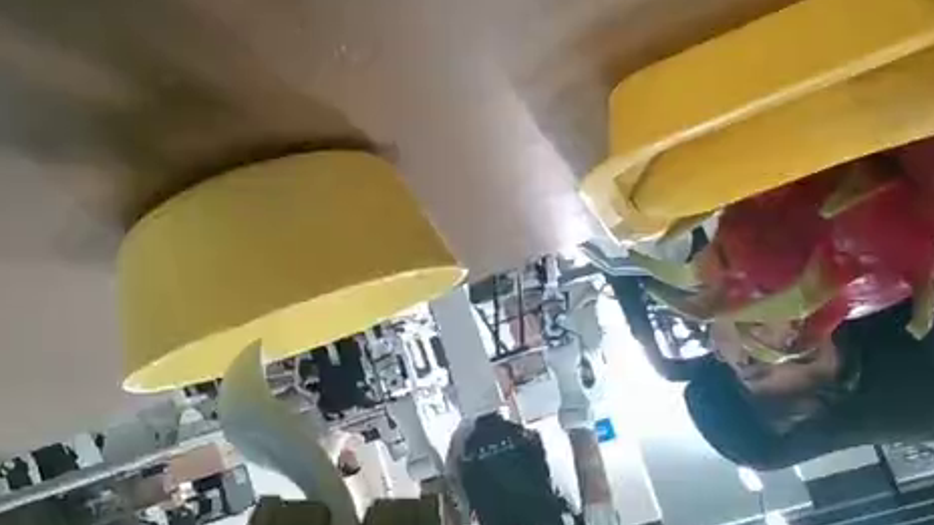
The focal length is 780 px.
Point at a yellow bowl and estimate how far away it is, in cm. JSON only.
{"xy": [292, 252], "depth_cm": 21.1}
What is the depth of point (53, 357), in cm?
40.5
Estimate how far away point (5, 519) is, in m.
2.626
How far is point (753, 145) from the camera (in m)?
0.308
